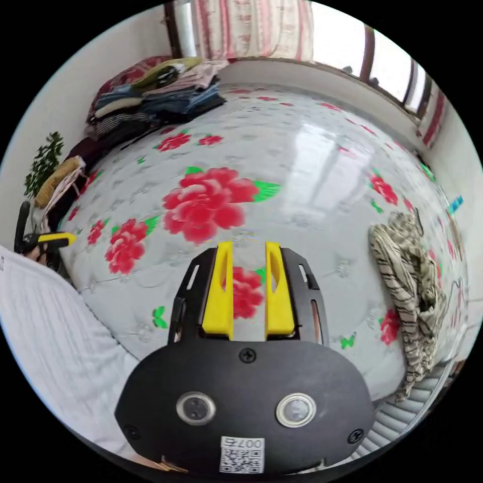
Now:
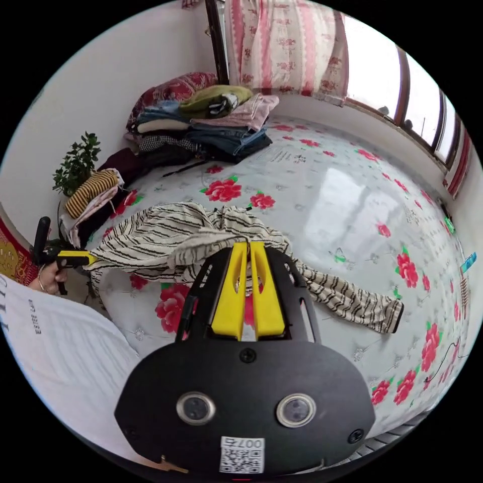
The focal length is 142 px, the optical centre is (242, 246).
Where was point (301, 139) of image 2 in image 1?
[257, 96]
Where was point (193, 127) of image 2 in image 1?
[146, 99]
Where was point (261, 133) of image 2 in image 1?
[212, 93]
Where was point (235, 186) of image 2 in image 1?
[186, 136]
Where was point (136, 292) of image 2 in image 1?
[91, 246]
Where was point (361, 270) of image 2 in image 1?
[327, 180]
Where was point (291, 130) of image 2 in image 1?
[249, 92]
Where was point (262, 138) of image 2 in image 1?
[214, 97]
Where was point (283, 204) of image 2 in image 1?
[232, 138]
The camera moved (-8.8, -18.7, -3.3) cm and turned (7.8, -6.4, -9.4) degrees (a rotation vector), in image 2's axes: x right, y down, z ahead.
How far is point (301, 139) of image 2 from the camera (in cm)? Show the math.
Same point in image 1: (257, 96)
Lens distortion: too large to triangulate
Depth by eye ≈ 100.3 cm
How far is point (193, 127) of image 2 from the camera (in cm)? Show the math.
Same point in image 1: (146, 99)
Lens distortion: too large to triangulate
Depth by eye ≈ 65.4 cm
